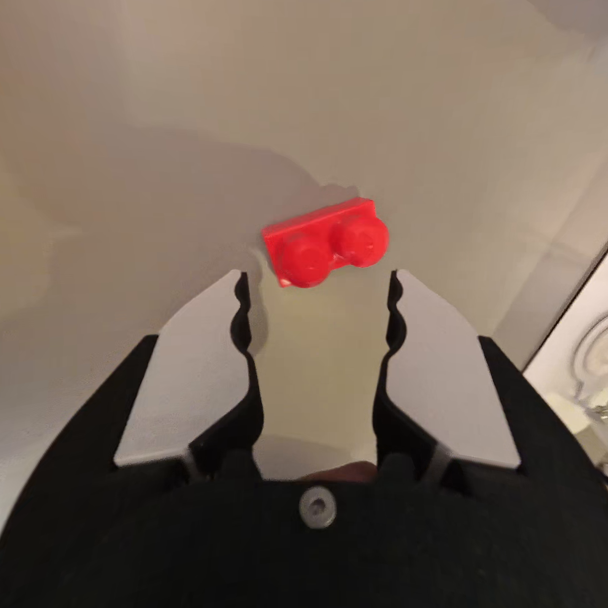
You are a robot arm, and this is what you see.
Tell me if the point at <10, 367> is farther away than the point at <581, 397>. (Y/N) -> N
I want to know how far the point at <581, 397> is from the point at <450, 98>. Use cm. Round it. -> 34
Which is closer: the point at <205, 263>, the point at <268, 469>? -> point at <205, 263>
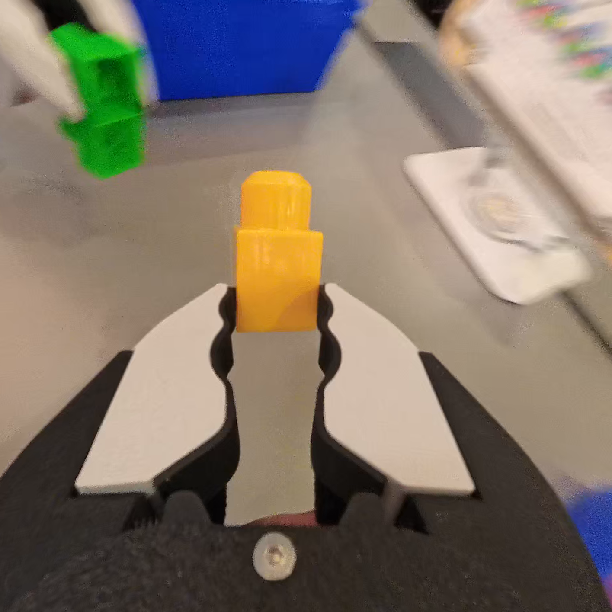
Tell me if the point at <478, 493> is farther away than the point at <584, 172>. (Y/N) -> N
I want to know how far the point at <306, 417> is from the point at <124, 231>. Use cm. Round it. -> 22
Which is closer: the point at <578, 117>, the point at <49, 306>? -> point at <49, 306>
